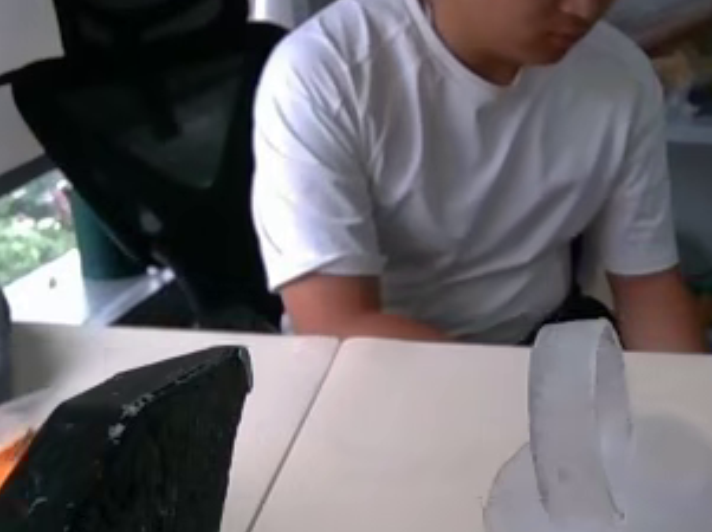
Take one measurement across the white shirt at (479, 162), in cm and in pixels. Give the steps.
Real span ≈ 47.9 cm
Endpoints: (256, 105), (668, 211)
Apparent span = √((668 − 256)² + (211 − 105)²) = 425 px
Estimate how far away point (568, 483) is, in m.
0.14
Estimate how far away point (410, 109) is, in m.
0.93
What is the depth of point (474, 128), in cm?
95.8
